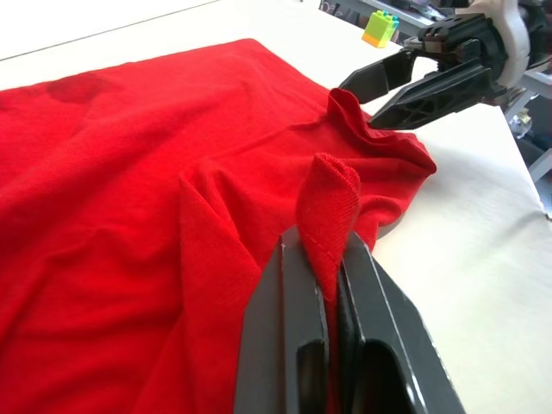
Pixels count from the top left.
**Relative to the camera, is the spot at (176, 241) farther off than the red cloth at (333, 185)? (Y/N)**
Y

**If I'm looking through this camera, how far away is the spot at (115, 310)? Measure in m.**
About 0.121 meters

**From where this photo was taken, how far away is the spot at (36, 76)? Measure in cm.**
About 20.9 centimeters

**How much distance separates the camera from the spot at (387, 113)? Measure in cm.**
About 21.6 centimeters

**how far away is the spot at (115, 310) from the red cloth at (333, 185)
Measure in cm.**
About 9.4 centimeters

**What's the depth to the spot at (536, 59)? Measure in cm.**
About 20.7 centimeters

